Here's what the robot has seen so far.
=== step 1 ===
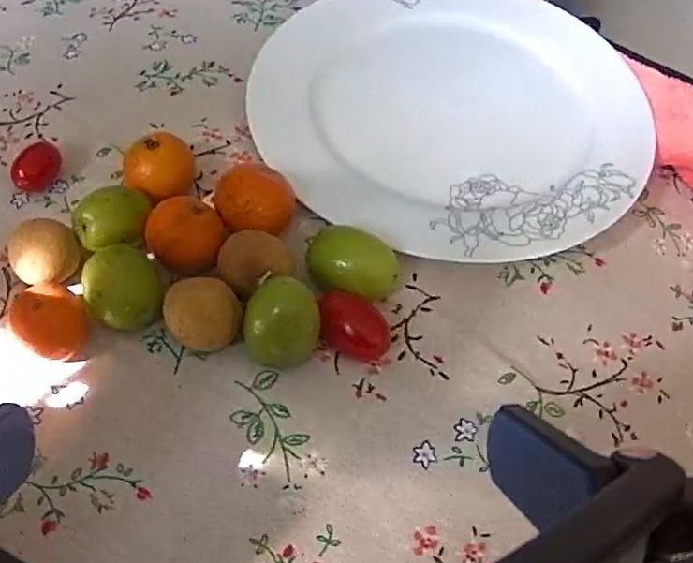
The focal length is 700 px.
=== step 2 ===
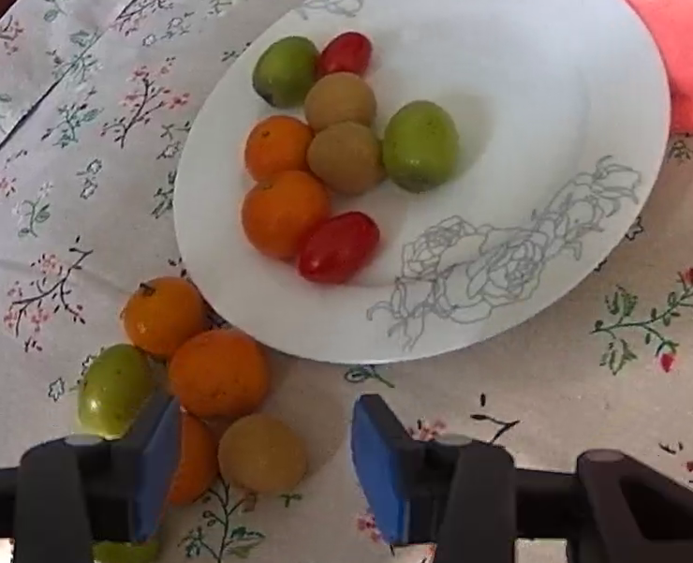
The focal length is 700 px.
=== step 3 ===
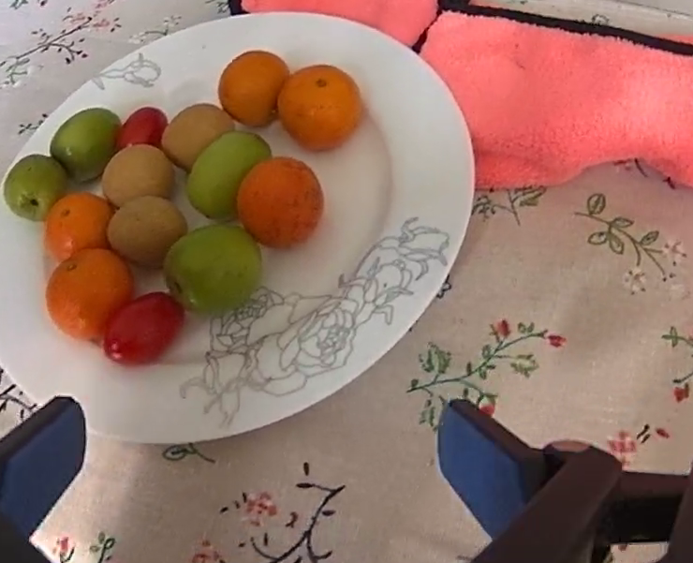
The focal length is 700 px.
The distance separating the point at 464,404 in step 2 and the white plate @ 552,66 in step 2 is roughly 138 mm.
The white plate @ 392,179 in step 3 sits 258 mm from the camera.
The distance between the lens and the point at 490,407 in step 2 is 215 mm.
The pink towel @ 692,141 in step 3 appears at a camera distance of 226 mm.
